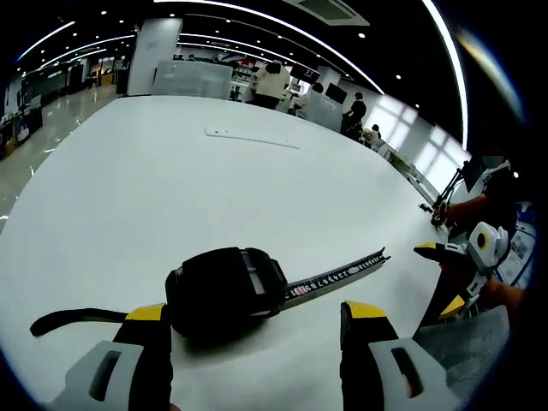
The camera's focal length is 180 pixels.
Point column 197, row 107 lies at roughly 22 inches from the camera.
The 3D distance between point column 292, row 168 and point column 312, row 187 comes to 3 inches.
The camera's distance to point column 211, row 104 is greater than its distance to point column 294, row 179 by 11 inches.
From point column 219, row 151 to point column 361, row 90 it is 268 inches.
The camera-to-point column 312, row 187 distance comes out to 14 inches.
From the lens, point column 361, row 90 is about 175 inches away.
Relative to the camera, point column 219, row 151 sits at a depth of 14 inches.
